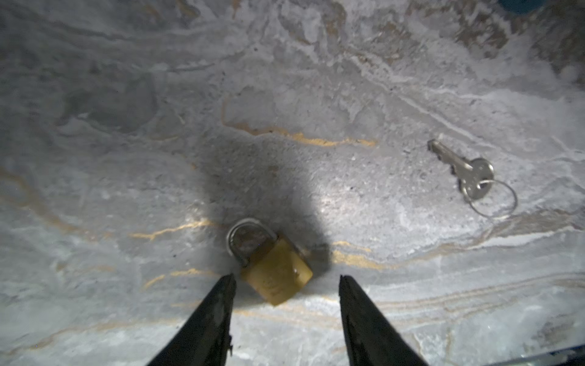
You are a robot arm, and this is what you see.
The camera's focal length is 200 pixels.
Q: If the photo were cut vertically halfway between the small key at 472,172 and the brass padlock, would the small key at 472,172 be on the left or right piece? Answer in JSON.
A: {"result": "right"}
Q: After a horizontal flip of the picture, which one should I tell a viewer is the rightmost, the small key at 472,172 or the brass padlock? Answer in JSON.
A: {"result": "the brass padlock"}
